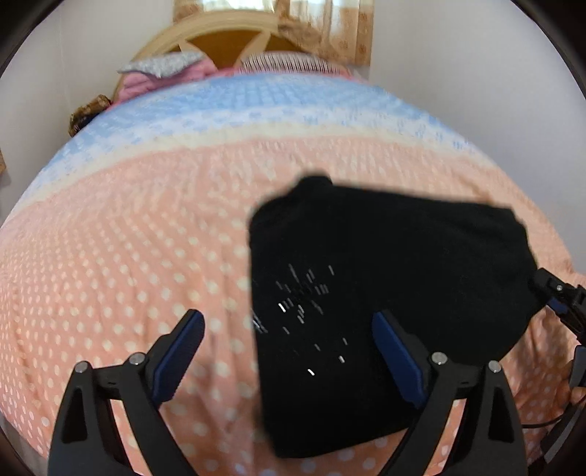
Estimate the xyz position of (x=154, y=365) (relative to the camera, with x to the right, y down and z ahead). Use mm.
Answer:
(-48, 42, 63)

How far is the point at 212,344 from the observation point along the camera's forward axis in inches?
5.20

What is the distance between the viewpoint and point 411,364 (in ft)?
0.222

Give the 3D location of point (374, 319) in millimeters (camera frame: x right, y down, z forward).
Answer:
(47, 37, 110)

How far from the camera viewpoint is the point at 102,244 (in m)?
0.186

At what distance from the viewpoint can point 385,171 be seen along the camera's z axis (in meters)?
0.265

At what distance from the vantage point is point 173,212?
0.723 feet

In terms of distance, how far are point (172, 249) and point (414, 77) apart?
211.0 centimetres

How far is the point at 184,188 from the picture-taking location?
9.72 inches

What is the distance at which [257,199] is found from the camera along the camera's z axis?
216mm

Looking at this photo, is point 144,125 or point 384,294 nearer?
point 384,294

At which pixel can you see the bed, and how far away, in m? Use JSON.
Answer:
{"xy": [128, 238], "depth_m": 0.194}

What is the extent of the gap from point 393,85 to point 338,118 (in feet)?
5.851

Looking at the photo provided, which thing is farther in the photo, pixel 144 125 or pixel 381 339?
pixel 144 125

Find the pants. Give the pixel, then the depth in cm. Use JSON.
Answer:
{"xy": [385, 292], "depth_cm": 12.9}

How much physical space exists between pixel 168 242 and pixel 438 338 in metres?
0.227

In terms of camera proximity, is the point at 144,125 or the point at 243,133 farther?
the point at 144,125

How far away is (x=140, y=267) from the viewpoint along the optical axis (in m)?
0.170

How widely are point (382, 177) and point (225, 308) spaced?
230 mm
